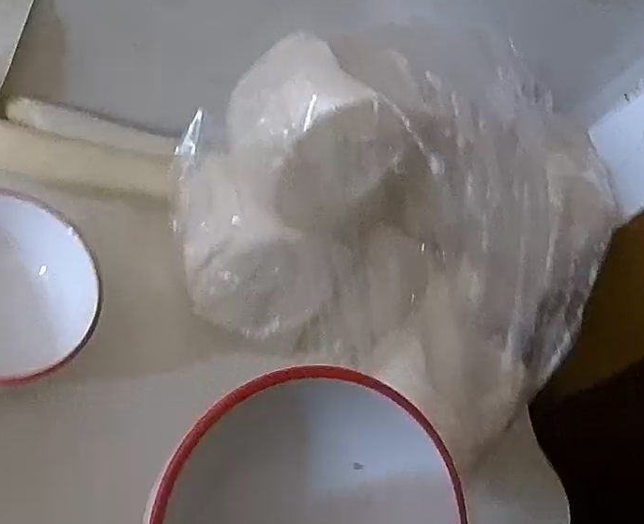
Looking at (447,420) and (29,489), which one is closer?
(29,489)

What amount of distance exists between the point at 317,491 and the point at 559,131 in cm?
23.0

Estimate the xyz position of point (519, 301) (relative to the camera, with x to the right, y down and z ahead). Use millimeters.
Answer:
(85, 14, 292)

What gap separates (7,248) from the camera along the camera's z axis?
0.885 feet

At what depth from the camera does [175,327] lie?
320 mm

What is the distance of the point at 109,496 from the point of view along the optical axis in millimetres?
256

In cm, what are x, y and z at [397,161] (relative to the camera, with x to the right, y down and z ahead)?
(2.9, -3.9, 26.3)

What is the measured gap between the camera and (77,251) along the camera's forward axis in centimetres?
27.2

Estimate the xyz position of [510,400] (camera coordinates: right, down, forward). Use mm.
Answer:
(83, 56, 296)

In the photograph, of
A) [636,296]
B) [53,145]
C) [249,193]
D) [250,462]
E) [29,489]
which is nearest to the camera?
[250,462]

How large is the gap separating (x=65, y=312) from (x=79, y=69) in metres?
0.122

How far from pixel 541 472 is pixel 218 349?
0.219 metres

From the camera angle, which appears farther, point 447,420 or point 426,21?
point 426,21

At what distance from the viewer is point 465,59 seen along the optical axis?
0.974 ft

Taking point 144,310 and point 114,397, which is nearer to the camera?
point 114,397

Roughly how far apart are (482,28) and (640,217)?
5.98 inches

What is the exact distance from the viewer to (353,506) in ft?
0.557

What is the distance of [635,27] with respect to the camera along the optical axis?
36.7cm

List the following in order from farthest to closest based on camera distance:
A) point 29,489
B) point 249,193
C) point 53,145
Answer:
1. point 53,145
2. point 249,193
3. point 29,489

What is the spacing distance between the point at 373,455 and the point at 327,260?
13.8cm

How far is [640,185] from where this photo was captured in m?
0.408

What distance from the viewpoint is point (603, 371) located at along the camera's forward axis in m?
0.418

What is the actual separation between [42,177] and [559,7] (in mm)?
280
